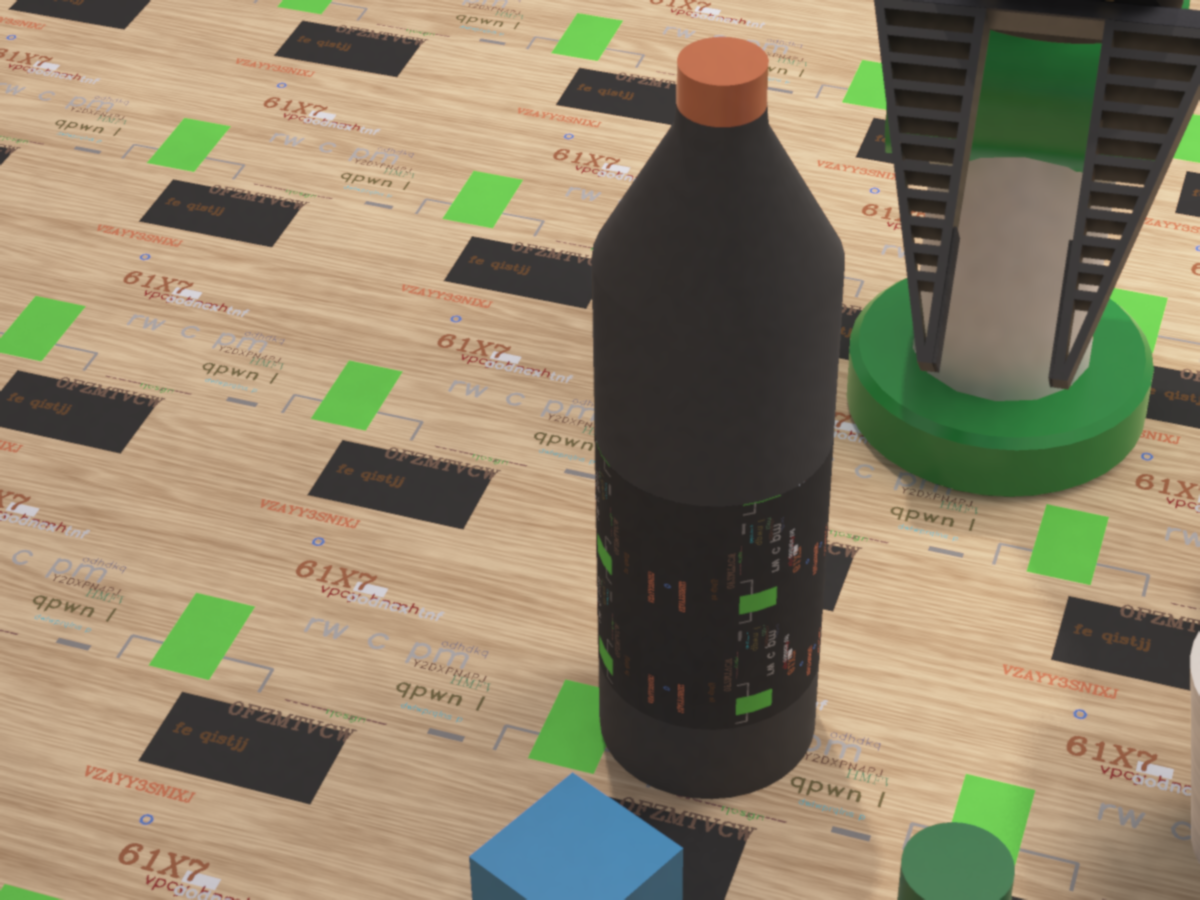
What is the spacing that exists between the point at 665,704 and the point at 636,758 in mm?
40

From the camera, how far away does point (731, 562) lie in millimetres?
900

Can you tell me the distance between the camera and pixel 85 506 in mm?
1118

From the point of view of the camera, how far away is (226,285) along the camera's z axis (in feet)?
4.077

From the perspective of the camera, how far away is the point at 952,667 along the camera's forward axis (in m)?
1.036

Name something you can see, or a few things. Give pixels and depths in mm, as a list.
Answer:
- bottle (714, 442): 862 mm

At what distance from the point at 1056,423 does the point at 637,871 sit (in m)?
0.328

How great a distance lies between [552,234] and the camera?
1272mm

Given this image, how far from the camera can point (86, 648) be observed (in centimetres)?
105.0

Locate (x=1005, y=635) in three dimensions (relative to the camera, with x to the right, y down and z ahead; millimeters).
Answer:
(171, 78, 1050)

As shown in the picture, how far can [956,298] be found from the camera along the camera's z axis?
1.089 m

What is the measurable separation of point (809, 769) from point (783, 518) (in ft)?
0.472

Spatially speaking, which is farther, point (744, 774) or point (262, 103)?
point (262, 103)

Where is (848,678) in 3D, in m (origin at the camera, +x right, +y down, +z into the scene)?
(0.103, 0.095, 1.032)

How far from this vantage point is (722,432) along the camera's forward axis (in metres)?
0.859

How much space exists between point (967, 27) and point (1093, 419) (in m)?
0.407

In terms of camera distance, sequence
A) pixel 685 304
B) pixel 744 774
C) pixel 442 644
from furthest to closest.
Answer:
1. pixel 442 644
2. pixel 744 774
3. pixel 685 304

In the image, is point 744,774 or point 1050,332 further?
point 1050,332
